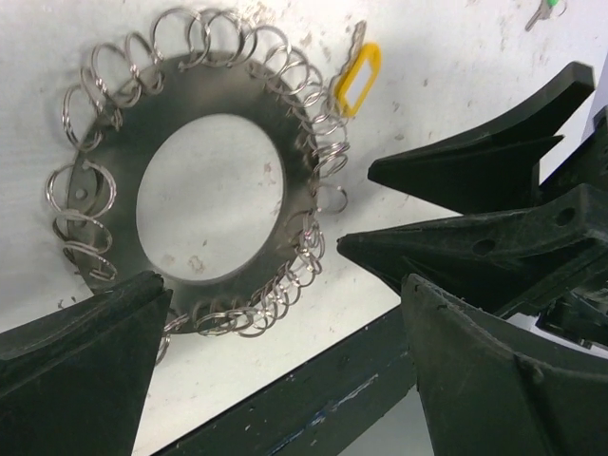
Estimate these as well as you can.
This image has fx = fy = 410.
Q1. What distance is the point at (x=72, y=244) from the camera at? No need to be exact.
A1. 16 cm

Q2. the point at (x=319, y=227) further from lens than the point at (x=244, y=104)
A2. yes

Q3. camera to the point at (x=527, y=418) distance pls
No need to be exact.
A3. 7 cm

Q4. Identify whichever of the point at (x=269, y=287) and the point at (x=460, y=269) lies farther from the camera.
A4. the point at (x=269, y=287)

Q5. depth of the point at (x=328, y=285)
No need to be exact.
A5. 29 cm

